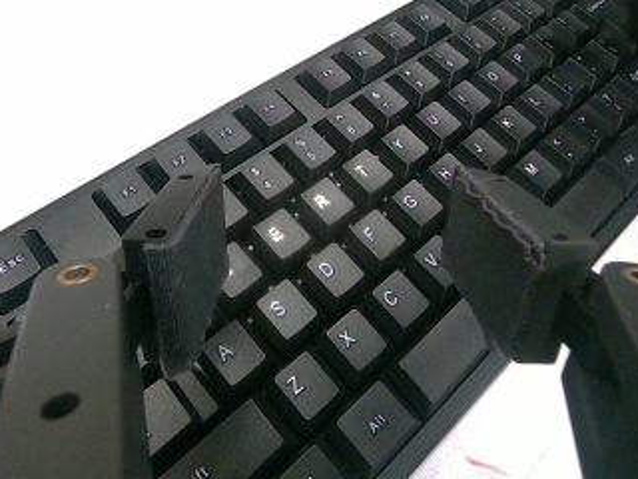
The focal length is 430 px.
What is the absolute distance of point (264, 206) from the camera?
0.454ft

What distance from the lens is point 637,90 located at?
184 mm

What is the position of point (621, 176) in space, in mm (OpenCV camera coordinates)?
(113, -24, 164)

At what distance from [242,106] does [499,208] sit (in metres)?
0.106

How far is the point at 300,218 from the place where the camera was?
0.458ft

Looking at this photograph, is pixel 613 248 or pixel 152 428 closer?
pixel 152 428

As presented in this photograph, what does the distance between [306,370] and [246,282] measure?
0.098 ft

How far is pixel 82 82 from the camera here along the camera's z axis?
0.573 feet

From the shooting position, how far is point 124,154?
0.162 m

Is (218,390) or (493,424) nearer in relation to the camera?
(218,390)

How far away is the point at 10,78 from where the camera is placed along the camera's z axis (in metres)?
0.170

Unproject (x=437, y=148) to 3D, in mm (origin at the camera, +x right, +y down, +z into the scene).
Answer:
(43, -33, 159)

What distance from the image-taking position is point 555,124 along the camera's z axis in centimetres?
17.4

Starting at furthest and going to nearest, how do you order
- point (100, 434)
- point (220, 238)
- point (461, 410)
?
1. point (461, 410)
2. point (220, 238)
3. point (100, 434)

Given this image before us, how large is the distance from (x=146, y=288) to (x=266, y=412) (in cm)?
5.4

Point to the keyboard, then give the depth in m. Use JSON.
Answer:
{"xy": [403, 148], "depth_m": 0.153}

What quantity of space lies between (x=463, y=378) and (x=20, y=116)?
0.602 ft

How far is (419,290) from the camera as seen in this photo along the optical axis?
135 millimetres
